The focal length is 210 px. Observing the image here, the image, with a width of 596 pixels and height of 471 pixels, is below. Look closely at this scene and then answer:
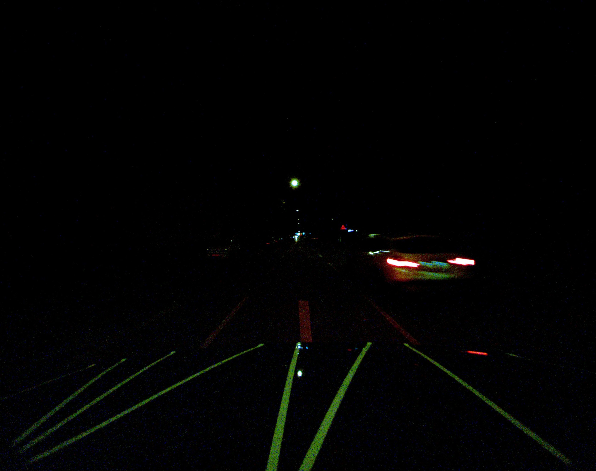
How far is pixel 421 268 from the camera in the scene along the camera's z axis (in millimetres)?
3371

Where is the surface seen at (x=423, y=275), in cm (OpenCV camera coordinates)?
(201, 61, 338)

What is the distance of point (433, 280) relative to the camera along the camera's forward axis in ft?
10.5

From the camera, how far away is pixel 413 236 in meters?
12.4

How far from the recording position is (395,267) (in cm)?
405

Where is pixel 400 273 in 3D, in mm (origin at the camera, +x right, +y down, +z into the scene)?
(1850, 645, 3808)

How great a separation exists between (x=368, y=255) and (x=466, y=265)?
2.59m

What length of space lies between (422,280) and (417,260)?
346 mm

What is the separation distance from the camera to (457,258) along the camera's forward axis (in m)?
3.61

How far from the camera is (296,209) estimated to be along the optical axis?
54611mm

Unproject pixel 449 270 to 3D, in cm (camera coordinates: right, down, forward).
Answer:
(230, 50, 320)

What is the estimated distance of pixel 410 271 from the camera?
3.56 m

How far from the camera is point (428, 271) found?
3291 mm

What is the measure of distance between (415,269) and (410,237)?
408 inches

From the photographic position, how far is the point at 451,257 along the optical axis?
11.9 ft
